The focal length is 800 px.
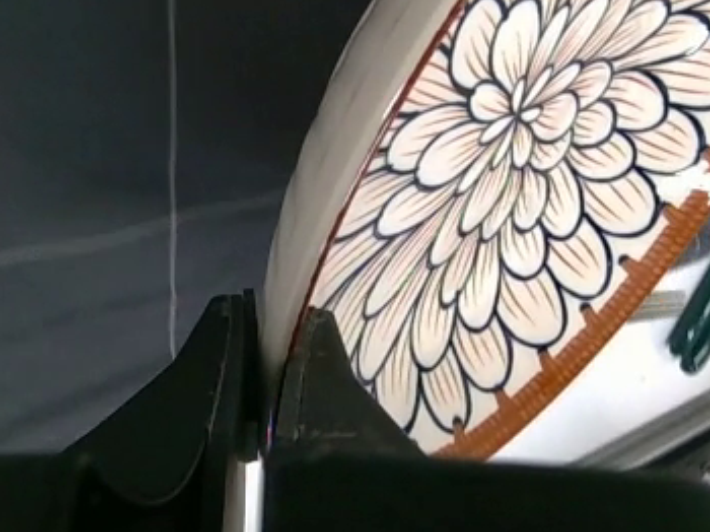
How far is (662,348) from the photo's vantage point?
0.524 metres

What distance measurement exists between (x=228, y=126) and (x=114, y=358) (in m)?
0.086

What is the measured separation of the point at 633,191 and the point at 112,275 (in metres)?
0.152

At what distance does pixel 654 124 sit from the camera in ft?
0.727

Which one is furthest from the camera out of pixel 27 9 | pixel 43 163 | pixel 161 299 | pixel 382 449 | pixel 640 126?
pixel 161 299

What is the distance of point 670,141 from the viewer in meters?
0.225

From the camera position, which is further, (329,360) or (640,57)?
(640,57)

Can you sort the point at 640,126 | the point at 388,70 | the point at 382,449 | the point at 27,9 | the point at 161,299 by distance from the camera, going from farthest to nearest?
the point at 161,299
the point at 640,126
the point at 27,9
the point at 388,70
the point at 382,449

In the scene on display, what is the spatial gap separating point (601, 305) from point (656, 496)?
0.680ft

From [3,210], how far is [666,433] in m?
0.549

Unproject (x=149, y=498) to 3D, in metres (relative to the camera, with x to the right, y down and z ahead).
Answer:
(-0.016, 0.018, 0.061)

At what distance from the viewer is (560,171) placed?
0.216 meters

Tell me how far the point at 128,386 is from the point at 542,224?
14.5 centimetres

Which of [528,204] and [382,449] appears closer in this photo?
[382,449]

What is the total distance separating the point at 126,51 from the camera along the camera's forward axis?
0.195m

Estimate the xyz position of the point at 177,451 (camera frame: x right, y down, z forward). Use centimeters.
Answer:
(-1.8, 1.9, 8.0)

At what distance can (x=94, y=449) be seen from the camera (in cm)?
8.0

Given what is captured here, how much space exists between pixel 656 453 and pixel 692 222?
42.5 centimetres

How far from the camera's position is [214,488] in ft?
0.247

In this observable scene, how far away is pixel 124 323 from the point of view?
0.816ft

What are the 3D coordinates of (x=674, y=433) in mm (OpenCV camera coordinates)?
(242, 127, 626)

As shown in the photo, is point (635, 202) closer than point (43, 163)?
No

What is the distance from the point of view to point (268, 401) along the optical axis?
0.116 m
